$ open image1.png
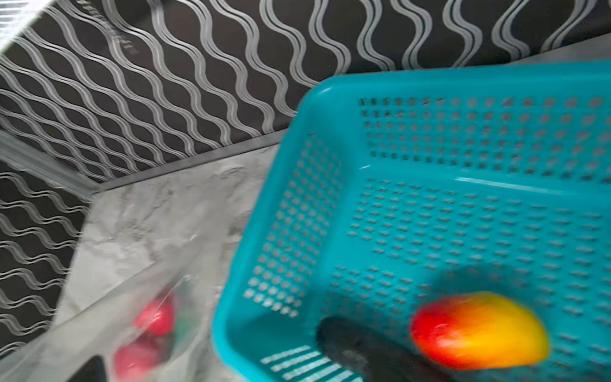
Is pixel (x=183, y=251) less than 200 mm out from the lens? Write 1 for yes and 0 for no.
0
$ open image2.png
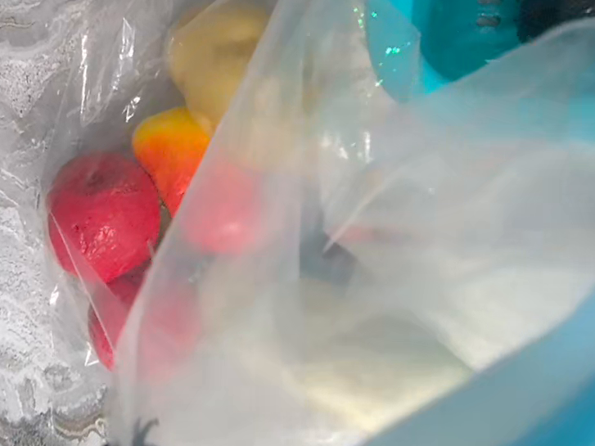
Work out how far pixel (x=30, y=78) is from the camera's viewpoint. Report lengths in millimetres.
It's roughly 299 mm from the lens.
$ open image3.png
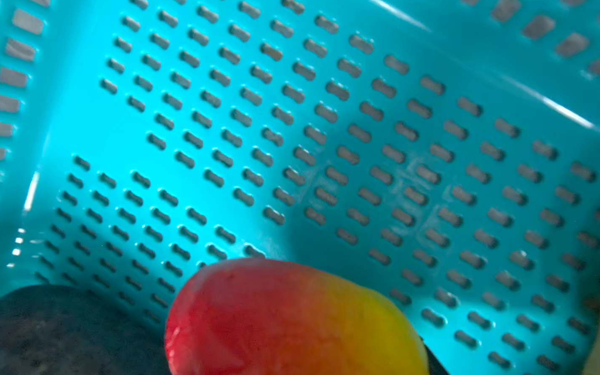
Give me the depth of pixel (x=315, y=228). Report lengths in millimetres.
Roughly 118 mm from the viewpoint.
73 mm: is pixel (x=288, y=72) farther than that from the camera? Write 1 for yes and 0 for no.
1
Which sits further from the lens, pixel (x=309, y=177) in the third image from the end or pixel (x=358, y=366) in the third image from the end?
The farther one is pixel (x=309, y=177) in the third image from the end.
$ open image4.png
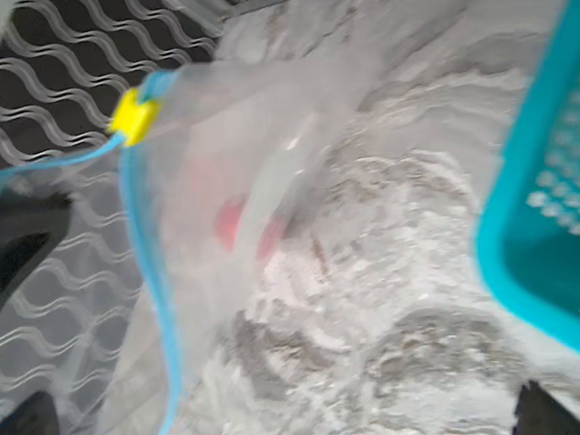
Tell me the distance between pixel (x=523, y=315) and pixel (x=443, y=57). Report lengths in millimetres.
Somewhere around 252 mm.
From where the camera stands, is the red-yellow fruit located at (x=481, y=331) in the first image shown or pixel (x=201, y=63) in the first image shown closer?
The red-yellow fruit located at (x=481, y=331) in the first image shown is nearer the lens.
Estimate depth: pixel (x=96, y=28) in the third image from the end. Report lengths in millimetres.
About 293 mm from the camera.
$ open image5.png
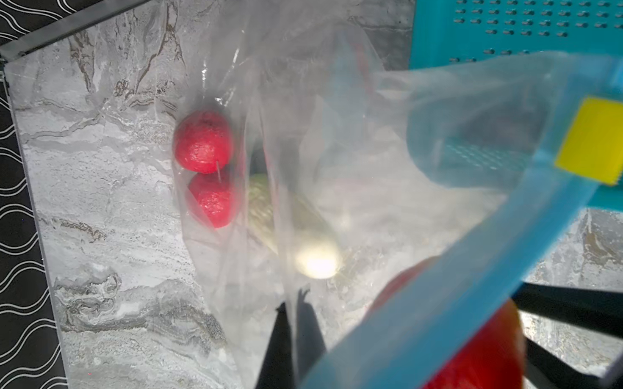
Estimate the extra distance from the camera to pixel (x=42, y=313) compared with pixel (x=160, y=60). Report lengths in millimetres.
The gap is 107 mm.
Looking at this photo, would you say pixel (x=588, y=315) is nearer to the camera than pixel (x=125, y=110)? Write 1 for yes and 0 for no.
1
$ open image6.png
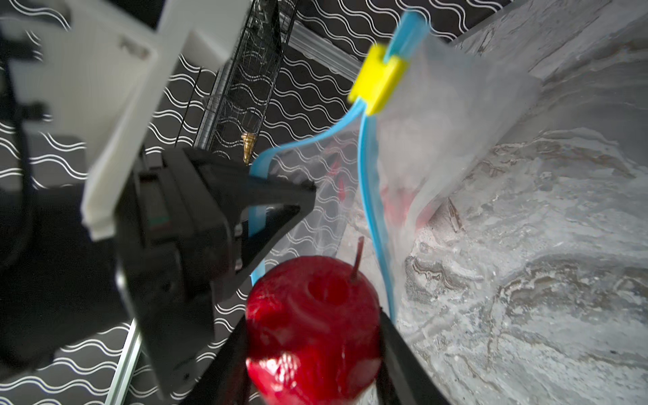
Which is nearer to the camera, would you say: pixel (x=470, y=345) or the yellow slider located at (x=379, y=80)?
The yellow slider located at (x=379, y=80) is nearer.
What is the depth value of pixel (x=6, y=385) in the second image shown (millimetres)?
325 mm, roughly.
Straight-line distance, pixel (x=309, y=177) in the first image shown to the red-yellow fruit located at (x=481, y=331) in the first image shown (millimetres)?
approx 175 mm
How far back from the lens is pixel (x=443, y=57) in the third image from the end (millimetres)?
Approximately 394 mm.
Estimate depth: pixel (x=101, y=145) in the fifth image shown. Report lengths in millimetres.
That's 350 mm.
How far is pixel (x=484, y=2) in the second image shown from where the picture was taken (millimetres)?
Looks like 280 mm.
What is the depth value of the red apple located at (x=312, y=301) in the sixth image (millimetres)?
80 mm or so.
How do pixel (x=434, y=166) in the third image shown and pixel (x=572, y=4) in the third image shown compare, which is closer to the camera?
Pixel (x=572, y=4) in the third image shown is closer.
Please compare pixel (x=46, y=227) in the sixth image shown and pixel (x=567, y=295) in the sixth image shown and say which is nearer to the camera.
Pixel (x=46, y=227) in the sixth image shown is nearer the lens.
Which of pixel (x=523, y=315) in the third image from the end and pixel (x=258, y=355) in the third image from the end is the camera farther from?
Pixel (x=258, y=355) in the third image from the end, it's more distant.
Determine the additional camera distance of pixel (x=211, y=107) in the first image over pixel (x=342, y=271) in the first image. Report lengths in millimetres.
Depth difference is 116 mm.
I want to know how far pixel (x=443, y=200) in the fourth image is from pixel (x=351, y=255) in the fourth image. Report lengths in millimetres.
roughly 93 mm
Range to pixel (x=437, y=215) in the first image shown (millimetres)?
Close to 332 mm.
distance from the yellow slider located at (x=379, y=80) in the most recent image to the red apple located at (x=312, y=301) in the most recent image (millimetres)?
Best guess: 70 mm.
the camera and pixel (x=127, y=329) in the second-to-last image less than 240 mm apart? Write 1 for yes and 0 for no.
0
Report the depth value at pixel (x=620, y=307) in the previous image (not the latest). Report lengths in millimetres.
Its depth is about 109 mm.
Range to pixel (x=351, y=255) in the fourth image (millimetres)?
414 mm or so.
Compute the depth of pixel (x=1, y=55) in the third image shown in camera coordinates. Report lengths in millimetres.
I'd estimate 114 mm.
